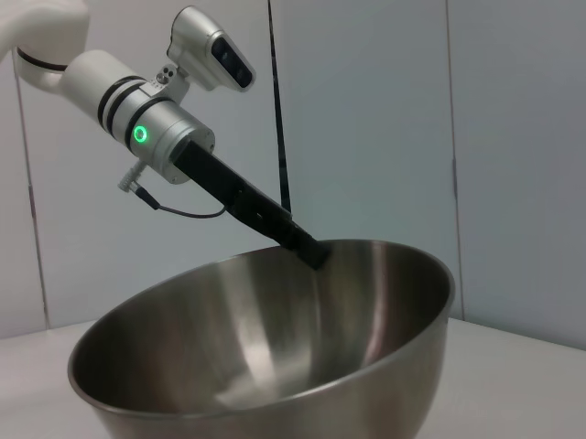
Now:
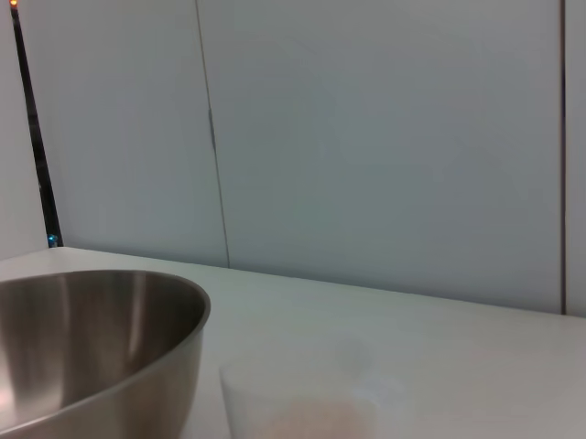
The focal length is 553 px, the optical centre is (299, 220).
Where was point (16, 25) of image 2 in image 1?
[275, 81]
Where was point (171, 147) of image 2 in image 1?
[410, 194]
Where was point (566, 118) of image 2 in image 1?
out of view
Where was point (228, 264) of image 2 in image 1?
[461, 316]
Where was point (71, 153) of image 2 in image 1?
[313, 195]
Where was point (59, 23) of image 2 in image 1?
[314, 79]
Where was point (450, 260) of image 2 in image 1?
out of view
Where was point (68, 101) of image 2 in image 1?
[314, 148]
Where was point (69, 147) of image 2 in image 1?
[311, 190]
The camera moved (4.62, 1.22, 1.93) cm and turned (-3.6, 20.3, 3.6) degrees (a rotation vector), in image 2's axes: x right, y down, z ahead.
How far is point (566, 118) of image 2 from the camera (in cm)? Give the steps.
Same point in image 1: out of view, so can't triangulate
Estimated depth ≈ 45.4 cm
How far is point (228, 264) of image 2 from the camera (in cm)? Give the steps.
Same point in image 1: (461, 316)
Lens distortion: small
Corrected for the turn = (461, 316) rotated by (3.6, -20.3, -3.6) degrees = (264, 273)
Shift in x = 264 − 228 = 36 px
Pixels from centre = 264 − 299 = -35 px
Depth = (focal length × move right − pixels from centre × move ahead) ÷ shift = (553 × 4.62 − (-35) × 1.93) ÷ 36 = (2554.86 − (-67.55)) ÷ 36 = 2622.41 ÷ 36 = 72.8 cm
